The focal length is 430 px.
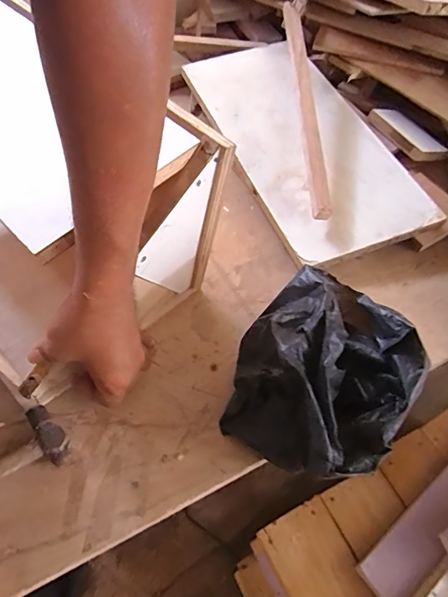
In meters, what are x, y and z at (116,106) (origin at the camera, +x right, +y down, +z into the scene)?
(-0.065, -0.115, 0.256)

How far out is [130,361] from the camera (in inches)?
15.09

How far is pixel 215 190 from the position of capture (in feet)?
1.424

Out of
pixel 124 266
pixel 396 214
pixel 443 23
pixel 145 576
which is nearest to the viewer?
pixel 124 266

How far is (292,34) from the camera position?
0.659 m

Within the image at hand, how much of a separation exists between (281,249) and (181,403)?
25.6 centimetres

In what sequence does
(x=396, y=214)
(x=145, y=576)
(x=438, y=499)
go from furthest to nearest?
1. (x=145, y=576)
2. (x=396, y=214)
3. (x=438, y=499)

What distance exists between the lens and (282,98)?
70.7 cm

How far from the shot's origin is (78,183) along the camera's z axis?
0.959 feet

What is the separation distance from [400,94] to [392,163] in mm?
153

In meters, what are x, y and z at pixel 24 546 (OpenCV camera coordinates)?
(-0.171, 0.213, 0.367)

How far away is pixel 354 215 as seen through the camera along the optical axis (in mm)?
589

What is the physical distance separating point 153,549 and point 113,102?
1.048 meters

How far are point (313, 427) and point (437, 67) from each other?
648mm

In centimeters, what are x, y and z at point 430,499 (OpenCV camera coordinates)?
(25.2, 24.5, 52.1)

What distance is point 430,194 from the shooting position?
2.064 ft

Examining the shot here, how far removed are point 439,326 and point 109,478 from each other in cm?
41.8

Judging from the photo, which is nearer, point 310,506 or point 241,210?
point 310,506

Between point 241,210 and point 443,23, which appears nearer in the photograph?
point 241,210

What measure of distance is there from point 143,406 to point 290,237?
284mm

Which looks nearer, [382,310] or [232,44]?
[382,310]

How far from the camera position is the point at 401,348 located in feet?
1.406

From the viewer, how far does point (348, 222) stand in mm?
580
